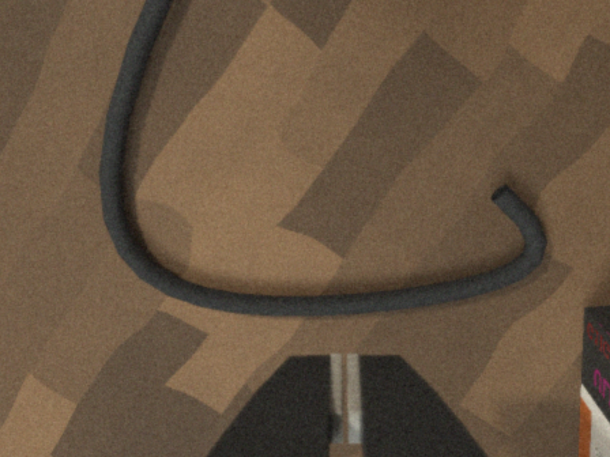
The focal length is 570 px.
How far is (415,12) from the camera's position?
0.160 m

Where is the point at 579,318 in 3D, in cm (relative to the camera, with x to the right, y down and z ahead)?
(9.1, 3.0, 18.8)

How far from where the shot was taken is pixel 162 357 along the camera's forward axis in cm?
20.1

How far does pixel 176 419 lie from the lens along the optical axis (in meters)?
0.209

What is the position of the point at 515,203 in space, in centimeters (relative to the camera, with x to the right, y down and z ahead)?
(6.4, -0.8, 17.0)

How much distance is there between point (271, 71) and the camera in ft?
0.552

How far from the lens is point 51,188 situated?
184 mm

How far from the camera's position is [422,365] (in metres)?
0.197

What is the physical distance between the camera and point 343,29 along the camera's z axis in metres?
0.163

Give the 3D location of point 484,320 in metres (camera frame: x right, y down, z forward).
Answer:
(0.060, 0.030, 0.190)

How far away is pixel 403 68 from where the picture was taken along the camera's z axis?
166 mm

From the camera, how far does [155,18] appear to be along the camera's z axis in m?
0.160
